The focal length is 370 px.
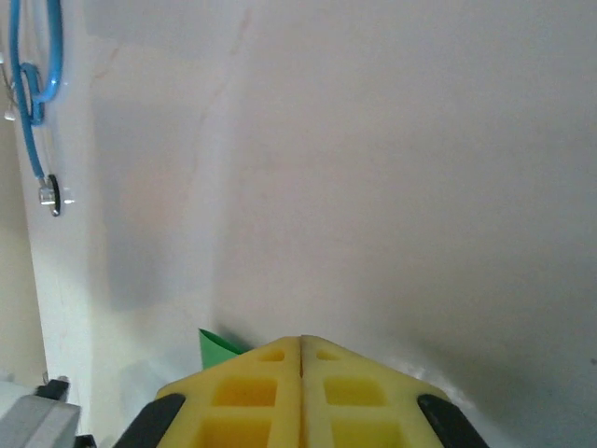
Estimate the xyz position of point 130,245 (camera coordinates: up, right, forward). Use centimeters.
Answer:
(-1.5, -11.1, 24.3)

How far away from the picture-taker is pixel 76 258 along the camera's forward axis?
35.9 centimetres

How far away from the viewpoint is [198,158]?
16.5 centimetres

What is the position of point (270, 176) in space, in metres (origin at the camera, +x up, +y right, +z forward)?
(0.017, -0.009, 0.130)

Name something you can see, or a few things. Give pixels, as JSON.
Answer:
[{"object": "blue stethoscope", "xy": [37, 84]}]

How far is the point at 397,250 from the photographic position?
96mm

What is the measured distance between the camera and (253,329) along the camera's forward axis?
149 mm

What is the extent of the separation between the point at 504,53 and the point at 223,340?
0.144 metres

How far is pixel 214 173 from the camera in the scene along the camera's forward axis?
0.513 feet

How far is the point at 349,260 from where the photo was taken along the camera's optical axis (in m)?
0.108

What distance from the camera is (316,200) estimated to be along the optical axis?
4.52 inches

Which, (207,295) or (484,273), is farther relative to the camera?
(207,295)

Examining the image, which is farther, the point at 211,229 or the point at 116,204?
the point at 116,204

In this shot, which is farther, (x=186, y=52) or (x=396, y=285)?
(x=186, y=52)

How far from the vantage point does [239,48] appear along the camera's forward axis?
13.4 centimetres

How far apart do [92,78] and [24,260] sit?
19.21 inches

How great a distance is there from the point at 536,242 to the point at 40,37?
46.0 cm

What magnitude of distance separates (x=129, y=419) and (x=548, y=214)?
1.093ft
